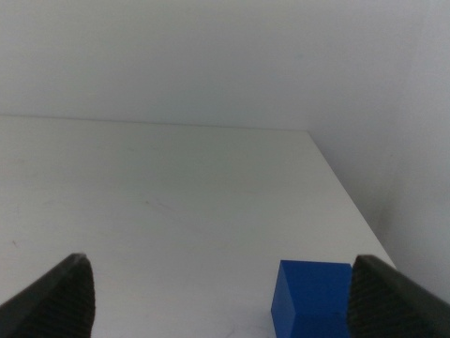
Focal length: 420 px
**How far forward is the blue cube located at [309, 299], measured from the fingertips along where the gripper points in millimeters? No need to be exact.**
121 mm

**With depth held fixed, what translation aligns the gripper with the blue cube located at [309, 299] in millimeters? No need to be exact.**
right: 60 mm, down: 98 mm

